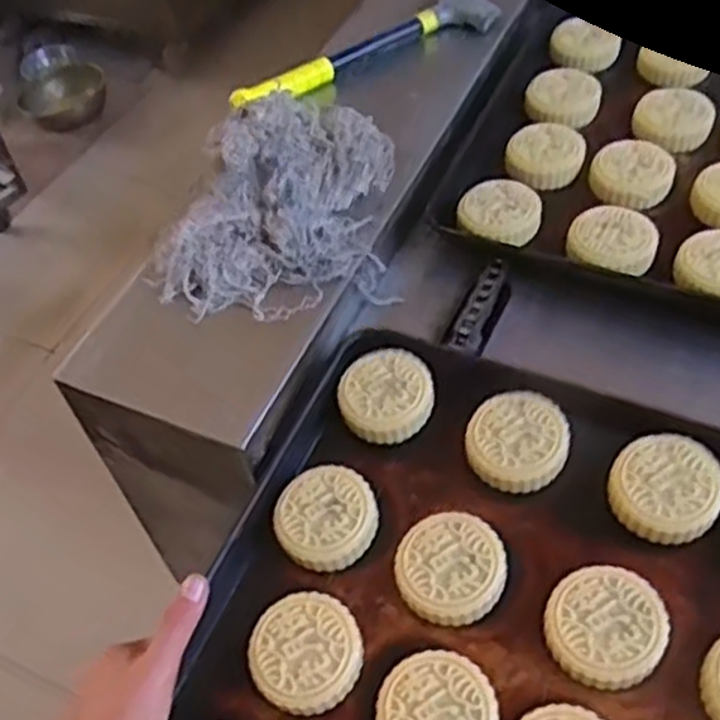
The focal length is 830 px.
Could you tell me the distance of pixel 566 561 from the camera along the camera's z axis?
56.5 cm

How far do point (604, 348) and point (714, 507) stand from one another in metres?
0.170

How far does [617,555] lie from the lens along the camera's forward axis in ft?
1.848

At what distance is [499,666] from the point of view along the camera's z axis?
1.739 ft

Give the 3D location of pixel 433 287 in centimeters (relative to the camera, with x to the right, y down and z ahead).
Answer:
(6.6, -6.5, 74.5)

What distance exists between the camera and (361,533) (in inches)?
22.63

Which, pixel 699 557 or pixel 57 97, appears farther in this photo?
pixel 57 97

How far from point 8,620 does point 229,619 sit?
115.9 cm

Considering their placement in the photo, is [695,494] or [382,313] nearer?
[695,494]

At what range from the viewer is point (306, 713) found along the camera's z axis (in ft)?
1.682

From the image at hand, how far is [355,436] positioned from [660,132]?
0.421 meters

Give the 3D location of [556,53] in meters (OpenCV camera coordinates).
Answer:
(0.208, -0.325, 0.891)

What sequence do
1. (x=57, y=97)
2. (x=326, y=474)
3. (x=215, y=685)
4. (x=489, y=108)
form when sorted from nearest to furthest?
(x=215, y=685) → (x=326, y=474) → (x=489, y=108) → (x=57, y=97)

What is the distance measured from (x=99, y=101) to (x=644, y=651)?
2389mm

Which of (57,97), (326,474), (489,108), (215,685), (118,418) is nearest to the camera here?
(215,685)

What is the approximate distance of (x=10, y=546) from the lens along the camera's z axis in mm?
1565

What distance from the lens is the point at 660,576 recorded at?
549mm

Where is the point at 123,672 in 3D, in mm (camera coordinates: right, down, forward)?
(-134, 177, 468)

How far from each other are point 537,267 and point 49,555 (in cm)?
121.8

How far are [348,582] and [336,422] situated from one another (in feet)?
0.413

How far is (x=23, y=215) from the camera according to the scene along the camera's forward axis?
2.267 metres

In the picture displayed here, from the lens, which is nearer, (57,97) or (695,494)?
(695,494)

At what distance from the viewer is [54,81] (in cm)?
246.1
